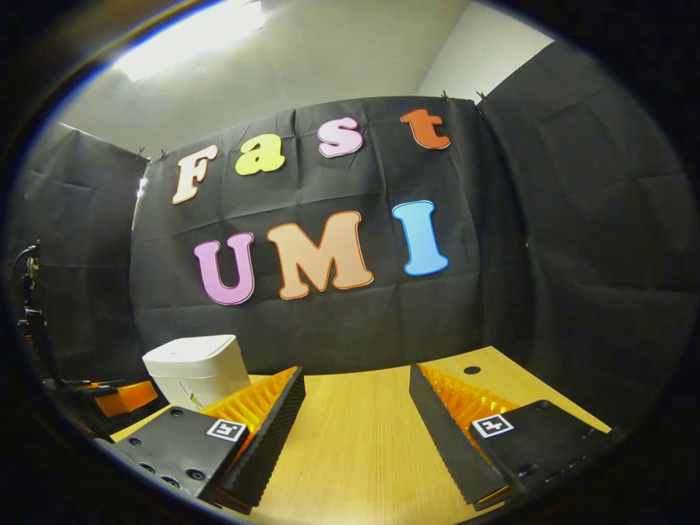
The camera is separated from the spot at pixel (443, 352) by 30.7 inches.
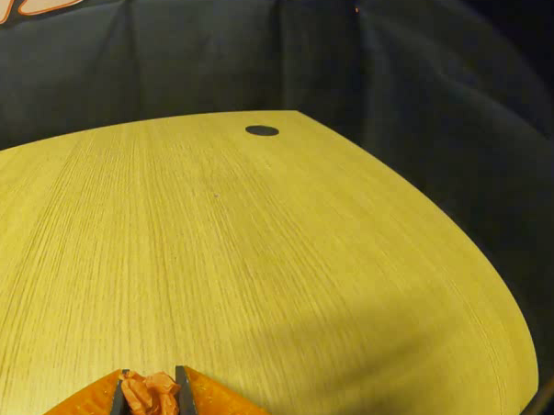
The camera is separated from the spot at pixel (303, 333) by 6.7 inches.
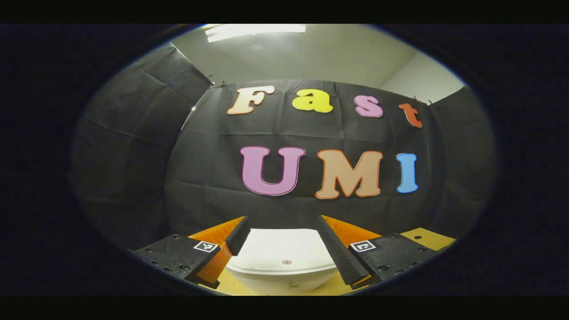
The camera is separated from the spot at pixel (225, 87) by 33.1 inches.
